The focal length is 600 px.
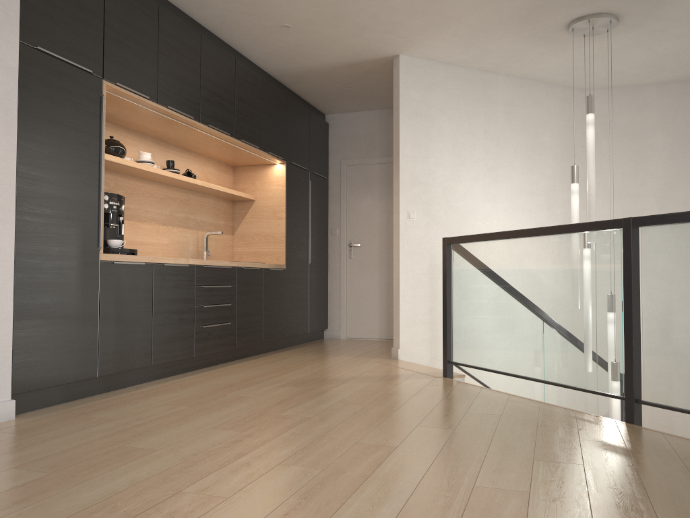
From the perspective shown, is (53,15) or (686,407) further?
(53,15)

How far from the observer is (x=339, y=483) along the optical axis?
2036 millimetres

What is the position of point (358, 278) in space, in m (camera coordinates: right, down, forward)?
(0.16, 0.23, 7.04)

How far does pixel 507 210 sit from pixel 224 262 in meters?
2.76

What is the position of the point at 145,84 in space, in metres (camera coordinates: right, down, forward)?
(-1.33, -1.16, 3.98)

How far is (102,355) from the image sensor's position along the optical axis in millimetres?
3573

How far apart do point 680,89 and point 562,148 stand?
127 cm

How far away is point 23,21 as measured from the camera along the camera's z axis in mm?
3059

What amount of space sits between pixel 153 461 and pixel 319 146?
5.12 metres

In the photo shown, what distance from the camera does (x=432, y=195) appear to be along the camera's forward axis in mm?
5421

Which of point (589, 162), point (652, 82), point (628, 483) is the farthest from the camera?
point (652, 82)

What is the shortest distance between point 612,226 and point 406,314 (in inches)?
97.5

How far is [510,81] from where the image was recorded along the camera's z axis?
19.2 ft

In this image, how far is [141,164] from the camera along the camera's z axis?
444 cm

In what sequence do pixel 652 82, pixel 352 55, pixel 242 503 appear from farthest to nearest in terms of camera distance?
pixel 652 82 → pixel 352 55 → pixel 242 503

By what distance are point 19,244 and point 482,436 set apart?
2.45 meters

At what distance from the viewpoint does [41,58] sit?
3166mm

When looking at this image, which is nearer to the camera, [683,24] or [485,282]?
[485,282]

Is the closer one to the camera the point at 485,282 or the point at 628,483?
the point at 628,483

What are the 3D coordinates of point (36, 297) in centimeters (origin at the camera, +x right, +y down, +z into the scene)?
(-161, 20, 312)

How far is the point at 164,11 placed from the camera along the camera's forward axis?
13.7ft

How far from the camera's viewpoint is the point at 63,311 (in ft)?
10.8

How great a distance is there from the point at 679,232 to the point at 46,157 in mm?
3175
